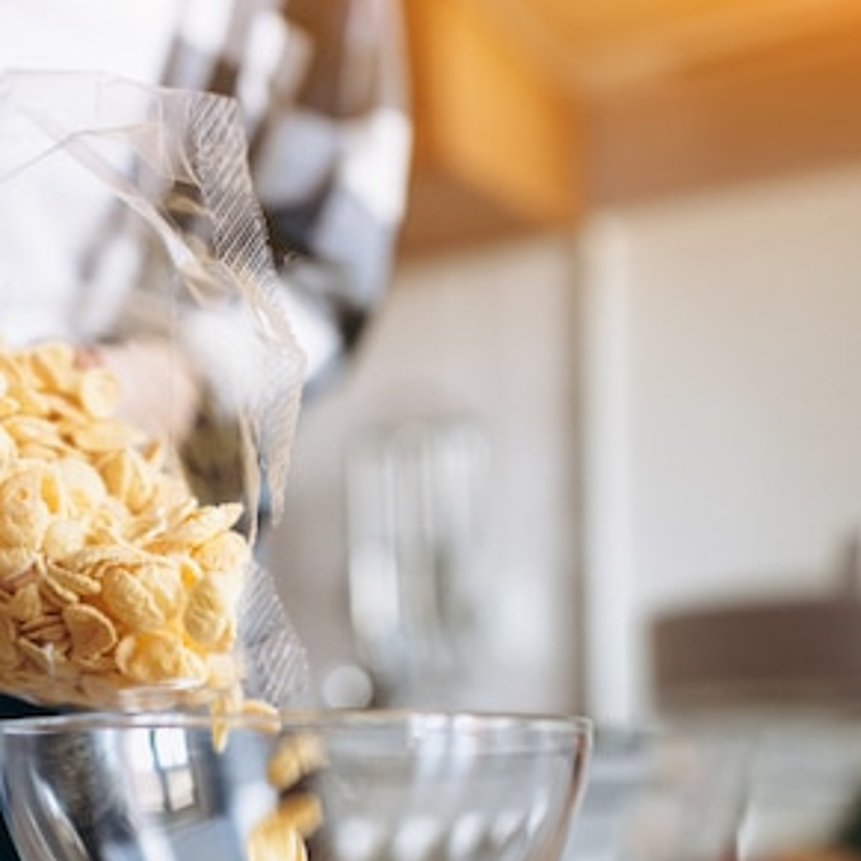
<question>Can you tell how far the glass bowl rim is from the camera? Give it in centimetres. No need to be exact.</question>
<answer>75 cm.</answer>
